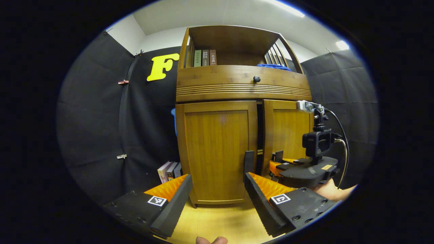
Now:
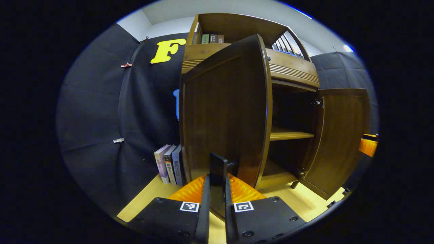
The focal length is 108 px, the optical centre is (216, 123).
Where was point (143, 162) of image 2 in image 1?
[146, 176]
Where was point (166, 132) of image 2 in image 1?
[166, 148]
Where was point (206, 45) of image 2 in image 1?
[198, 69]
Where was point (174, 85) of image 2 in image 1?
[171, 104]
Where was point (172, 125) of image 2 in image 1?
[172, 141]
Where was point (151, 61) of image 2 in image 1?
[147, 79]
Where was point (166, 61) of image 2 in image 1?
[162, 79]
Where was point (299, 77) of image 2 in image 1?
[290, 94]
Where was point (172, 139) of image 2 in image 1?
[172, 155]
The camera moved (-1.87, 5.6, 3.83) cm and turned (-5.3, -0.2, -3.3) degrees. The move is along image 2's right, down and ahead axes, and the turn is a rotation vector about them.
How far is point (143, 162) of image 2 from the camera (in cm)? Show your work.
In image 1: (146, 176)
Lens distortion: too large to triangulate
Depth by eye ~ 78.5 cm
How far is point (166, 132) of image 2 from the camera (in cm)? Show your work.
In image 1: (166, 148)
Lens distortion: too large to triangulate
Depth by eye ~ 78.3 cm
